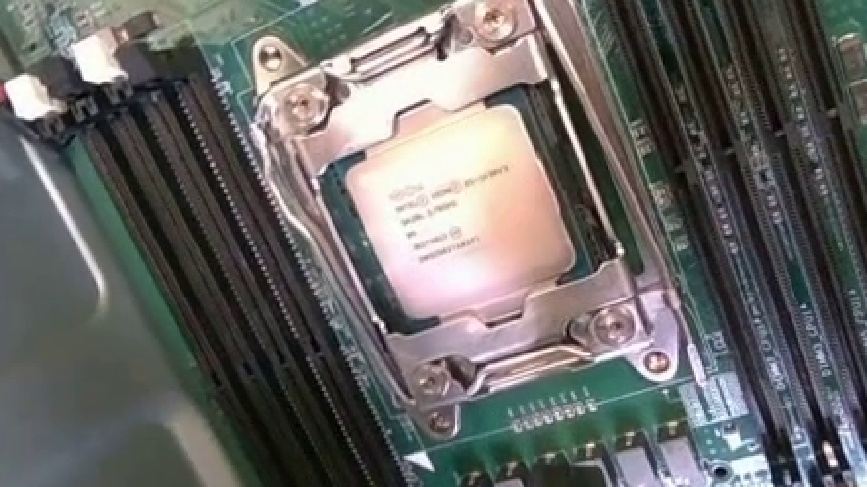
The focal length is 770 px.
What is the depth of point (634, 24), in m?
0.15
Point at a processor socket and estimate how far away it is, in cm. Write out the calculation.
Location: (450, 160)
Endpoints: (328, 275), (621, 133)
Size in the image = sqrt((621 - 328)^2 + (275 - 133)^2) = 326 px
Real size: about 7.6 cm
Depth = focal length * real size / size in the image = 770 * 7.6 / 326 = 18.0 cm
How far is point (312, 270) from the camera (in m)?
0.19
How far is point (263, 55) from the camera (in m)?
0.17
